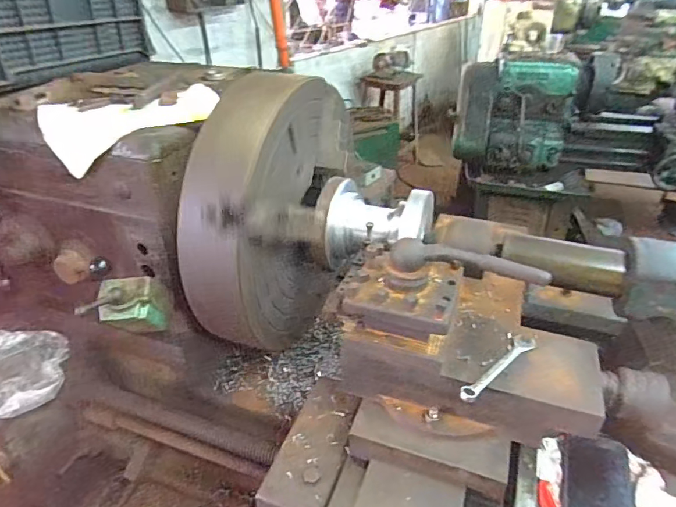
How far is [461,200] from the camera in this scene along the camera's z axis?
103.77 inches

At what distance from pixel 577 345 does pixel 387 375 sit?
0.872ft

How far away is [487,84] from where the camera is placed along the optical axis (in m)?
2.227

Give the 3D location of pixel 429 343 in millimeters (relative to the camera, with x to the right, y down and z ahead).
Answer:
(121, 121, 624)

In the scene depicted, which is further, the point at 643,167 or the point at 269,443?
the point at 643,167

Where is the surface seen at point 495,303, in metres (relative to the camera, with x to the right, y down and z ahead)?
(0.292, 0.092, 0.869)

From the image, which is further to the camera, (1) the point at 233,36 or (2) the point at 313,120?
(1) the point at 233,36

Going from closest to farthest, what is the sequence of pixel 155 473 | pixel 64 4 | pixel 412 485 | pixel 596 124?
1. pixel 412 485
2. pixel 64 4
3. pixel 155 473
4. pixel 596 124

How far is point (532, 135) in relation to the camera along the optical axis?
7.397 feet

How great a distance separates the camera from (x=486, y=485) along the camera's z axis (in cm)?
59.3

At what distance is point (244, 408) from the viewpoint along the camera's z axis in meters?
0.905

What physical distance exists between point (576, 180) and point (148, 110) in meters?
2.197

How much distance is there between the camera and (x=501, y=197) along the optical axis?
2.415 metres

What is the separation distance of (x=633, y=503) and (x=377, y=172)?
1.692 m

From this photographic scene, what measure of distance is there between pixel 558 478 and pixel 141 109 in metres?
0.877

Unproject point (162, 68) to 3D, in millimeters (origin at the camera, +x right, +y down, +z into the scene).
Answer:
(-404, -424, 1074)

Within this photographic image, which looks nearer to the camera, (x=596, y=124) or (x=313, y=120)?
(x=313, y=120)

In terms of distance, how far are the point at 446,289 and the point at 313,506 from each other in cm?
33.6

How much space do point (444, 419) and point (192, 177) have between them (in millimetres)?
484

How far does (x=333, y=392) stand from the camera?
771 millimetres

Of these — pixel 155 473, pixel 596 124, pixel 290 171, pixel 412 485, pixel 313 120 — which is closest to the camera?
pixel 412 485

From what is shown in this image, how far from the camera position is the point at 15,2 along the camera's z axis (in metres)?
0.862

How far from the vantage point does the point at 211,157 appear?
65.8 centimetres
